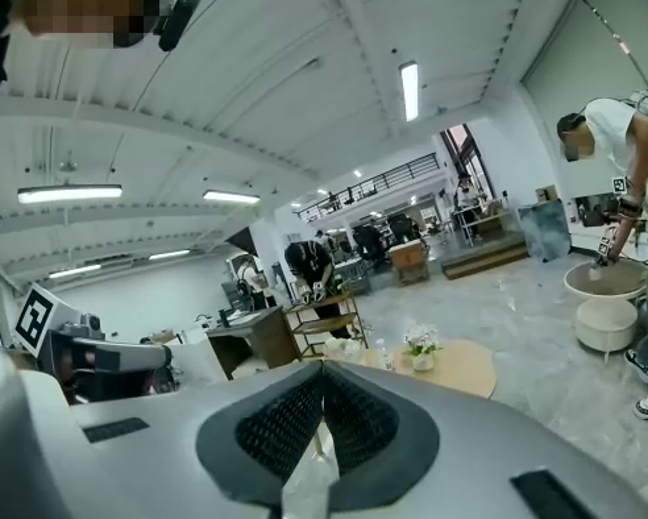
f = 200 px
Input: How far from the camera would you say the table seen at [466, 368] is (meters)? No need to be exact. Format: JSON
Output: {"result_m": 0.66}
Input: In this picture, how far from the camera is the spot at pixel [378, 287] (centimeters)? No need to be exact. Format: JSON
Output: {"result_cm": 424}
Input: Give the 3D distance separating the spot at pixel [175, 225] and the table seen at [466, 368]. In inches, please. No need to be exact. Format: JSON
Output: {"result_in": 207}
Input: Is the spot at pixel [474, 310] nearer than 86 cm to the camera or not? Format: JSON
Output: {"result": false}
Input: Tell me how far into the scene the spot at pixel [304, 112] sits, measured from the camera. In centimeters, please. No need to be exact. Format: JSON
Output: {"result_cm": 219}
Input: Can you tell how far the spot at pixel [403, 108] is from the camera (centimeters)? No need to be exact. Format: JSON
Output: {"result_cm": 255}
